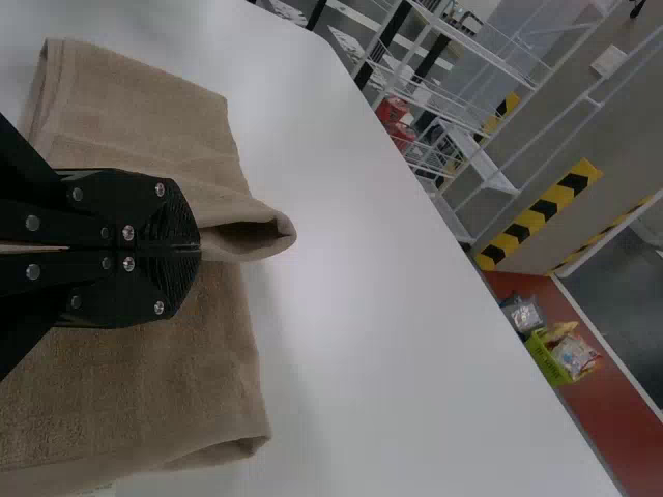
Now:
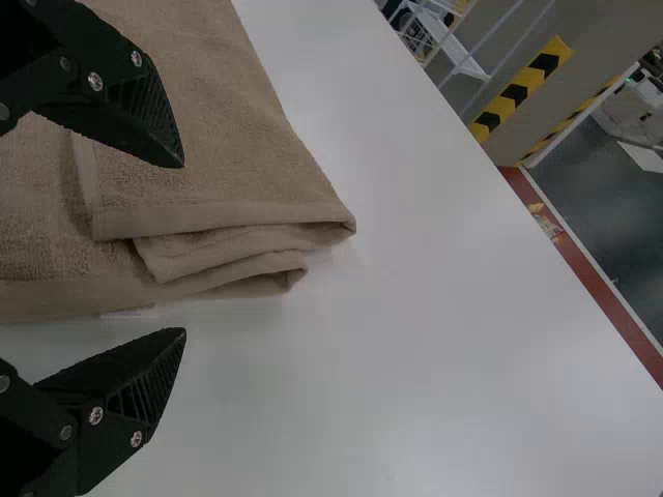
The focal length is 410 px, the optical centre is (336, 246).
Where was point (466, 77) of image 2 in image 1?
[495, 191]
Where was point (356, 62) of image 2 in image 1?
[374, 221]
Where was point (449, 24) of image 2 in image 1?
[478, 141]
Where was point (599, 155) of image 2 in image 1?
[637, 266]
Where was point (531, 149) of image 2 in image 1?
[564, 260]
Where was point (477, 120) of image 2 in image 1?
[506, 231]
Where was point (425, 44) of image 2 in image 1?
[454, 159]
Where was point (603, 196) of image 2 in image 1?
[644, 310]
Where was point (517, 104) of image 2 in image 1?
[547, 218]
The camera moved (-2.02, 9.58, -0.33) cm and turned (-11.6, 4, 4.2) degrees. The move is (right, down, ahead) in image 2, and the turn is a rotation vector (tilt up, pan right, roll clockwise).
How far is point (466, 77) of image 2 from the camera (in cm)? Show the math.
In image 1: (495, 191)
Lens distortion: small
With the camera's turn undone = (495, 191) rotated by (11.6, -4, -4.2) degrees = (462, 94)
Shift in y = 94 - 77 = 17 px
Pixels from centre = 94 - 246 = -152 px
Depth = (focal length × move down - pixels from centre × move ahead) / shift = (410 × 9.58 - (-152) × (-0.33)) / 17 = (3927.8 - 50.16) / 17 = 3877.64 / 17 = 228.1 cm
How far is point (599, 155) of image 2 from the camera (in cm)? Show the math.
In image 1: (637, 266)
Lens distortion: small
With the camera's turn undone = (637, 266) rotated by (11.6, -4, -4.2) degrees = (597, 163)
Shift in y = 163 - 155 = 8 px, too small to triangulate
Depth by eye ≈ 453.2 cm
